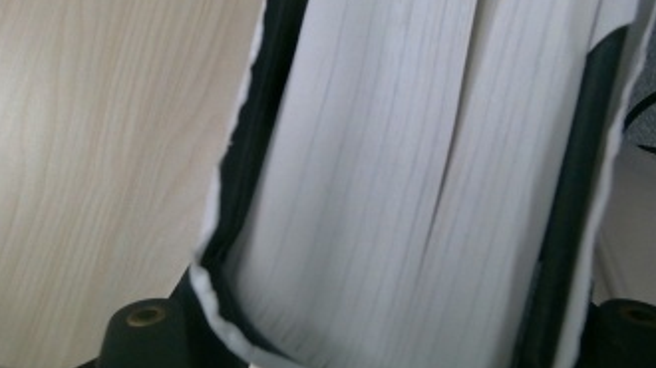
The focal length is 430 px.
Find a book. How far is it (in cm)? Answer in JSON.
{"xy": [390, 265], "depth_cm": 6.8}
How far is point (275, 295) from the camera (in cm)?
7.2
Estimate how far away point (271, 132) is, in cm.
7.7
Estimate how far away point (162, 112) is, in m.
0.290
